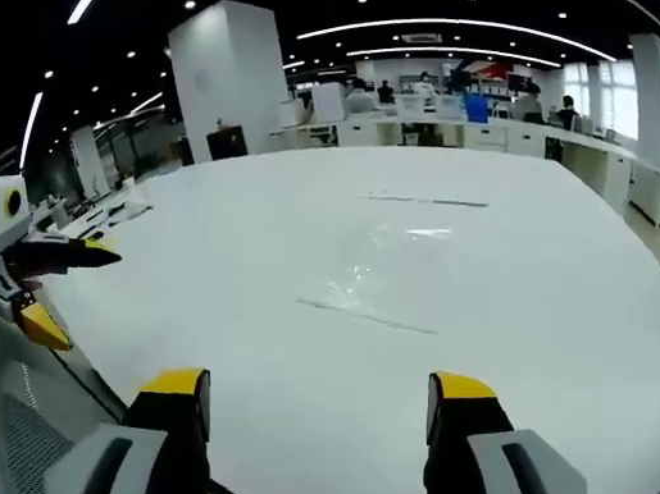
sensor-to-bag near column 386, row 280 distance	1.2 ft
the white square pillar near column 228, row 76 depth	7.2 ft
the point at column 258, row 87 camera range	8.0 ft
